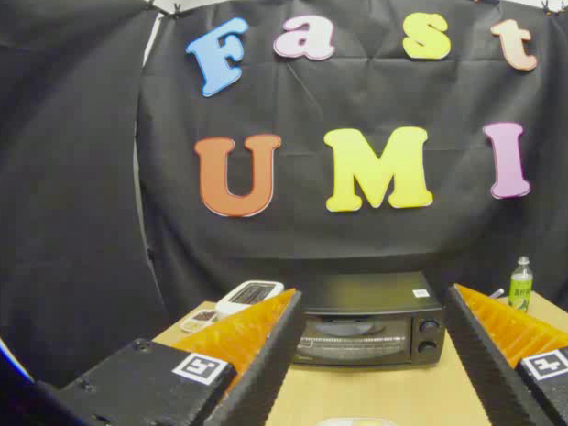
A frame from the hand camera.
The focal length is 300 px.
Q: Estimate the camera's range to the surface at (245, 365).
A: 9cm
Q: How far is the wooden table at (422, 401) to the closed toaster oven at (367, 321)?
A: 23cm
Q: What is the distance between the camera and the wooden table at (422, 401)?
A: 42cm
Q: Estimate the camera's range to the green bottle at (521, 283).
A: 56cm
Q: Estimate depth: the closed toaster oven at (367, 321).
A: 51cm
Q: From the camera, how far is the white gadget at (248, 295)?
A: 74cm
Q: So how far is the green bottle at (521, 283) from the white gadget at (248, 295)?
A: 70cm
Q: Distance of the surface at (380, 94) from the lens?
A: 95cm
